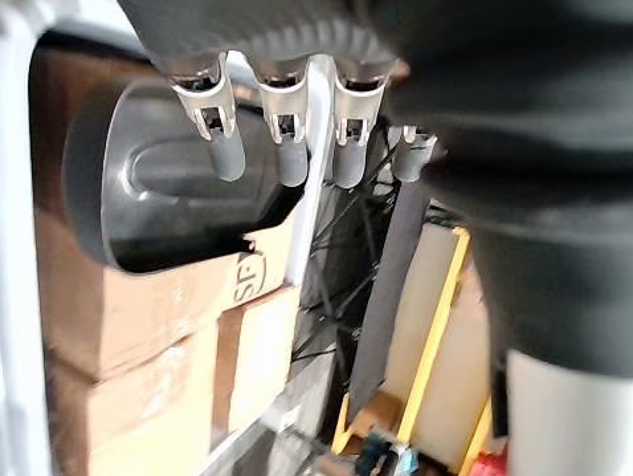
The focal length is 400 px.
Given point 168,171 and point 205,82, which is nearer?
point 205,82

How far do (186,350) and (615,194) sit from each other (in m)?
0.47

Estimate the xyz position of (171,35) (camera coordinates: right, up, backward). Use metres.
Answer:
(-0.033, 0.046, -0.091)

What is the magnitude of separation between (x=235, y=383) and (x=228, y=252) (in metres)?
0.21

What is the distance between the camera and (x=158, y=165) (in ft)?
1.10

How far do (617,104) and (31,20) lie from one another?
306 millimetres

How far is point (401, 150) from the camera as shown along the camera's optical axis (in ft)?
0.48

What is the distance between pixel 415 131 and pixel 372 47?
46mm

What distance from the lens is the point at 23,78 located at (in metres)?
0.25

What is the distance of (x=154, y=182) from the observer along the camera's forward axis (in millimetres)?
339

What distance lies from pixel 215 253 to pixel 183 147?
0.436 feet

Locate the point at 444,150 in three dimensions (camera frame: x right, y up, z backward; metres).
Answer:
(0.021, 0.015, -0.067)

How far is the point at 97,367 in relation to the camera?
349 mm

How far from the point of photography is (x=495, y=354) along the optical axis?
73 mm

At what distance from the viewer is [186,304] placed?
436 mm

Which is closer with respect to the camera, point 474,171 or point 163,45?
point 474,171

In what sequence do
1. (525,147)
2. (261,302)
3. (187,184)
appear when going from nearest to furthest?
(525,147), (187,184), (261,302)

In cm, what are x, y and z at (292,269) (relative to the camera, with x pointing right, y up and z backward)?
(-3.8, -4.8, -61.5)

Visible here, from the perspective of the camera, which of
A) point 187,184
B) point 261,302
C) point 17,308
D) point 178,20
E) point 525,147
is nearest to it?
point 525,147

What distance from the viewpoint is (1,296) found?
289 millimetres

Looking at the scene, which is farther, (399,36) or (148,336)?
(148,336)

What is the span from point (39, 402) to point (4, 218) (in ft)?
0.52

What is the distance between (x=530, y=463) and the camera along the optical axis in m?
0.07
